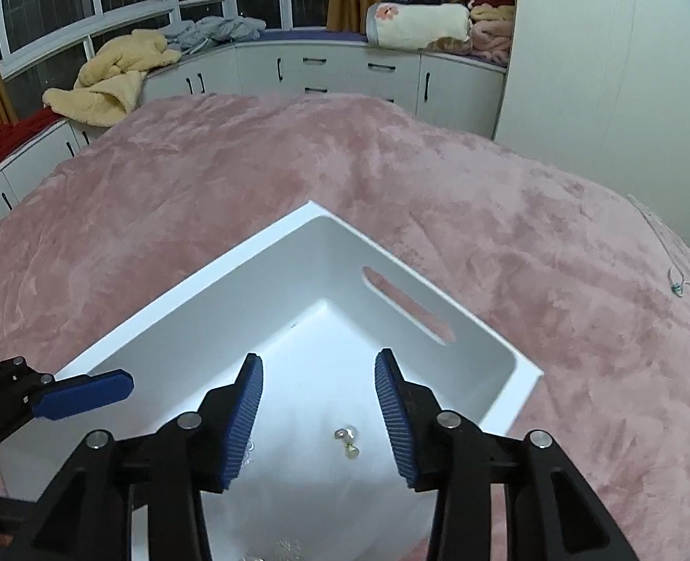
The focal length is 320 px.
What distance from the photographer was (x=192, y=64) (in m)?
1.207

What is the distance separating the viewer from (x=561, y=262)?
1.072ft

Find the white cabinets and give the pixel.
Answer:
(362, 72)

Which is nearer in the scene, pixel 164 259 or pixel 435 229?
pixel 164 259

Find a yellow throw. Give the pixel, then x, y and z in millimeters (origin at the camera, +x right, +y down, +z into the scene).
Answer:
(113, 80), at (-962, -855, 878)

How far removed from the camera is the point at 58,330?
0.253 metres

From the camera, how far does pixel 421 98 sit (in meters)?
1.239

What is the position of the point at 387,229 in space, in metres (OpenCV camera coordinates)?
(0.046, -0.055, 0.336)

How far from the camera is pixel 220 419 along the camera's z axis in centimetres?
7.9

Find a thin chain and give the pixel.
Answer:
(678, 285)

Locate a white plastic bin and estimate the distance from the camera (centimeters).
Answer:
[196,290], 16.8 centimeters

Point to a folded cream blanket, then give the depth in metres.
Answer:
(424,26), 0.955 metres

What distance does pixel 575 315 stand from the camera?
0.924 feet

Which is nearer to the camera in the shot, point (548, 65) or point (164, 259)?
point (164, 259)

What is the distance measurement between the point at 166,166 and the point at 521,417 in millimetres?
599

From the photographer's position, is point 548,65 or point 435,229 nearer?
point 435,229

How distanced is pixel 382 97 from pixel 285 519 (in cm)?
155.1

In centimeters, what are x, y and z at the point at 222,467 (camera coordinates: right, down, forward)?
(-2.8, 4.5, 6.3)

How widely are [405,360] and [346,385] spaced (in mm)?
50

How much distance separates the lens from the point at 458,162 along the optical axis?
0.452m

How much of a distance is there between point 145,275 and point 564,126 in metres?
1.162

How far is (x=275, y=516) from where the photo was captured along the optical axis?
0.564 ft
